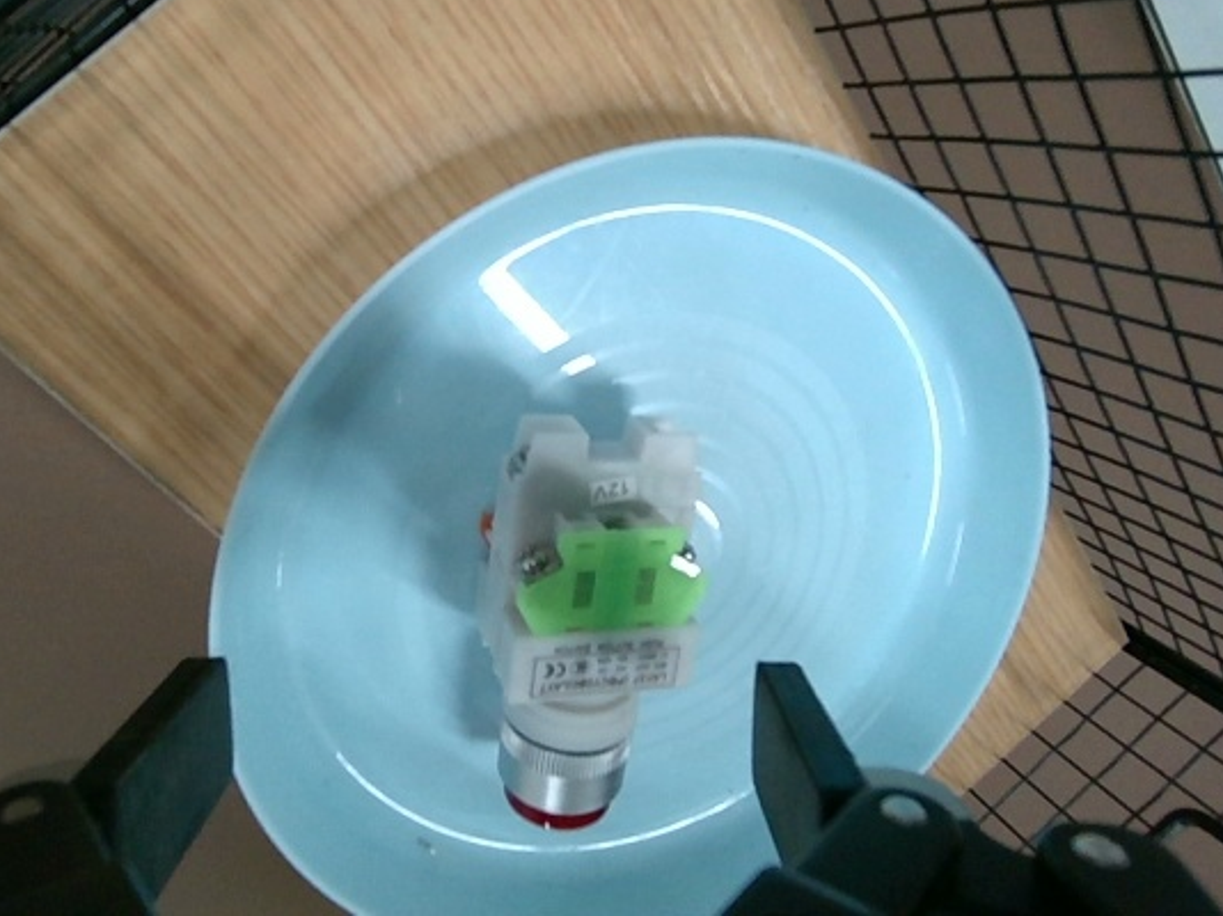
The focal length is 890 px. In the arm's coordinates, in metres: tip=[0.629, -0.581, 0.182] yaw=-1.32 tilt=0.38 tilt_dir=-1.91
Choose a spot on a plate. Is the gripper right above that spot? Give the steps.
Plate: at (839, 390)
Spot straight below the gripper: (461, 639)
Offset right in the picture ≈ 0.087 m
Offset up in the picture ≈ 0.046 m
Picture right, in the arm's axes = (cos(yaw), sin(yaw)) = (cos(-1.32), sin(-1.32)) = (0.248, -0.969)
Picture up, in the arm's axes = (-sin(yaw), cos(yaw)) = (0.969, 0.248)
Move = offset right × picture right + offset up × picture up = 0.087 × (0.248, -0.969) + 0.046 × (0.969, 0.248) = (0.066, -0.073) m
Target = tip + move = (0.629, -0.581) + (0.066, -0.073) = (0.695, -0.654) m
Length of the move = √(0.066² + (-0.073)²) = 0.098 m
Lined up (within 0.02 m)? 0.098 ≥ 0.02, so no
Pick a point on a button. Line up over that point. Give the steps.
Button: at (598, 607)
Spot straight below the gripper: (461, 639)
Offset right in the picture ≈ 0.019 m
Offset up in the picture ≈ 0.021 m
Picture right, in the arm's axes = (cos(yaw), sin(yaw)) = (cos(-1.32), sin(-1.32)) = (0.248, -0.969)
Picture up, in the arm's axes = (-sin(yaw), cos(yaw)) = (0.969, 0.248)
Move = offset right × picture right + offset up × picture up = 0.019 × (0.248, -0.969) + 0.021 × (0.969, 0.248) = (0.025, -0.013) m
Target = tip + move = (0.629, -0.581) + (0.025, -0.013) = (0.654, -0.594) m
Length of the move = √(0.025² + (-0.013)²) = 0.028 m
Lined up already (within 0.02 m)? 0.028 ≥ 0.02, so no
